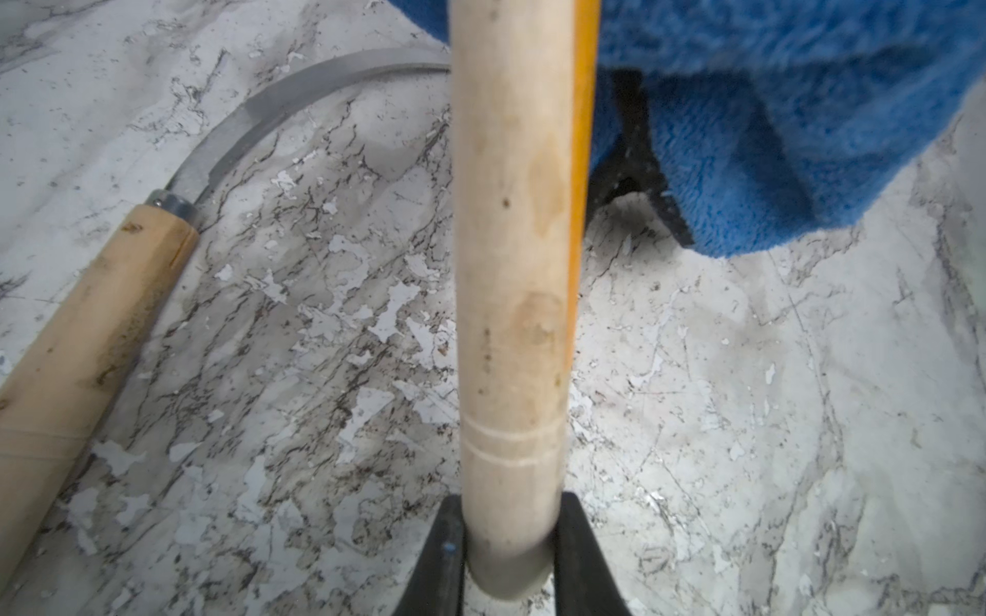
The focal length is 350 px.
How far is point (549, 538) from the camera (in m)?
0.068
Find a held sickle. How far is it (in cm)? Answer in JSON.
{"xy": [511, 277], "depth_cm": 4.7}
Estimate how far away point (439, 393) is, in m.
0.137
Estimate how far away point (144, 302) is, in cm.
12.4
